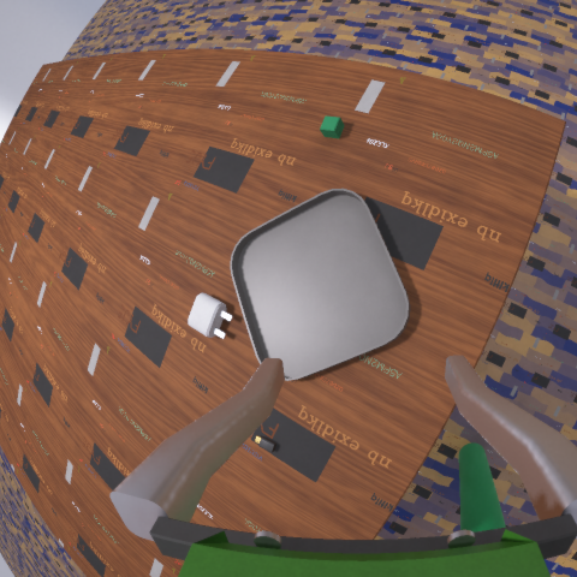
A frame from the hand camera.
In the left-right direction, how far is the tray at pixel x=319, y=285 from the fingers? 4.6 centimetres left.
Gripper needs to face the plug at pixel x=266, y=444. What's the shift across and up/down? 10.2 centimetres left; 19.5 centimetres down.
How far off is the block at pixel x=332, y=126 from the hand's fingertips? 33.5 centimetres.
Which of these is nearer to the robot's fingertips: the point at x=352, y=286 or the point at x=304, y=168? The point at x=352, y=286.
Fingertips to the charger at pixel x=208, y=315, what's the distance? 30.7 centimetres.
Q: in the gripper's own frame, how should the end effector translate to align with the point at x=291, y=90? 9.7 centimetres left; 21.0 centimetres up.
